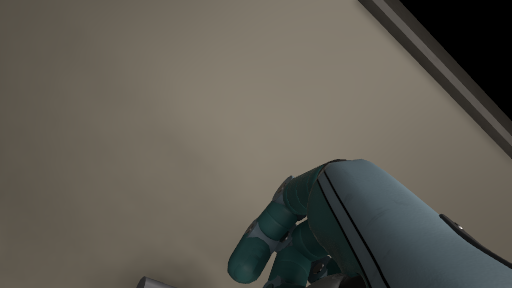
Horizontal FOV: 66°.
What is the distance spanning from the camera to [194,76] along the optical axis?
0.262 meters

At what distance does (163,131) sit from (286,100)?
125 mm

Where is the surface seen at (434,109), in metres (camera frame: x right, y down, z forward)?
(0.241, -0.047, 0.530)

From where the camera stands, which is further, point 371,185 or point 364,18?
point 364,18

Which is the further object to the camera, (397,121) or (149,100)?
(397,121)

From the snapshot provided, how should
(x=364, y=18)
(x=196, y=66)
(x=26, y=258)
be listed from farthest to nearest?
(x=364, y=18)
(x=196, y=66)
(x=26, y=258)

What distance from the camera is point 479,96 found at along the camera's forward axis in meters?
4.084

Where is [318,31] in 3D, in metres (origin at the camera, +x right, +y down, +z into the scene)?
(0.067, -0.120, 0.420)

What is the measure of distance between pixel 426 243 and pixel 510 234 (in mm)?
483

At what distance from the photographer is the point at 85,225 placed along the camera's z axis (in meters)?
0.171

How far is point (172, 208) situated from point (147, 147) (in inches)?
1.41

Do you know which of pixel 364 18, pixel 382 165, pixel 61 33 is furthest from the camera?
pixel 364 18

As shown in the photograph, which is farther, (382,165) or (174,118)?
(382,165)

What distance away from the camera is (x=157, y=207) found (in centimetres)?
19.7

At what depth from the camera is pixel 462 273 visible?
3.04 inches

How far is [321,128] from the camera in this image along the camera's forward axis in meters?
0.329

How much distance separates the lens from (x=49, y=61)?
19.9 cm

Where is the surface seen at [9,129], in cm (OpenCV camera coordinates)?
(-10.7, -0.6, 17.1)

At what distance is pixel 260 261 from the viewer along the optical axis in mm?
179

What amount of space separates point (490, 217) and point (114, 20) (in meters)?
0.458

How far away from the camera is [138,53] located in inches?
9.47

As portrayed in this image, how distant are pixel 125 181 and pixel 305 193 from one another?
0.092 meters

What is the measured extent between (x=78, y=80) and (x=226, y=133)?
0.092 metres
